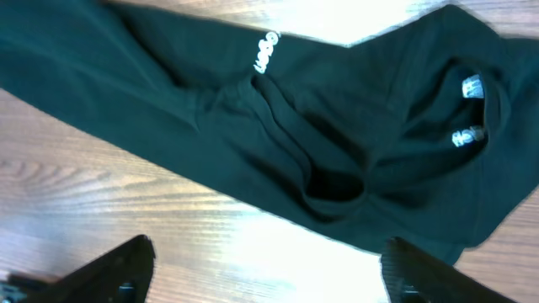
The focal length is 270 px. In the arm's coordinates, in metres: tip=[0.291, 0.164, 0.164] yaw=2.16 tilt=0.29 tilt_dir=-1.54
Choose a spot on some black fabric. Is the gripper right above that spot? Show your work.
Black fabric: pixel (315, 138)
Spot straight below the gripper: (310, 143)
Offset right in the picture: about 0.004 m
Offset up in the picture: about 0.004 m
Picture right, in the arm's axes = (cos(yaw), sin(yaw)) = (cos(2.16), sin(2.16)) = (-0.556, 0.831)
Picture up, in the arm's axes = (-sin(yaw), cos(yaw)) = (-0.831, -0.556)
Move = offset right * picture right + offset up * picture up = 0.004 * (-0.556, 0.831) + 0.004 * (-0.831, -0.556) = (-0.006, 0.001) m
Target = tip + move = (0.291, 0.164) + (-0.006, 0.001) = (0.285, 0.165) m
Length of the move = sqrt((-0.006)^2 + 0.001^2) = 0.006 m
Lined up (within 0.02 m)? 0.006 < 0.02, so yes
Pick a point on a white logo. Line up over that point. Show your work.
White logo: pixel (266, 43)
Spot straight below the gripper: (310, 143)
Offset right in the picture: about -0.043 m
Offset up in the picture: about 0.084 m
Picture right, in the arm's axes = (cos(yaw), sin(yaw)) = (cos(2.16), sin(2.16)) = (-0.556, 0.831)
Picture up, in the arm's axes = (-sin(yaw), cos(yaw)) = (-0.831, -0.556)
Move = offset right * picture right + offset up * picture up = -0.043 * (-0.556, 0.831) + 0.084 * (-0.831, -0.556) = (-0.046, -0.082) m
Target = tip + move = (0.291, 0.164) + (-0.046, -0.082) = (0.245, 0.082) m
Length of the move = sqrt((-0.046)^2 + (-0.082)^2) = 0.094 m
Lined up before moving (within 0.02 m)? 0.094 >= 0.02, so no
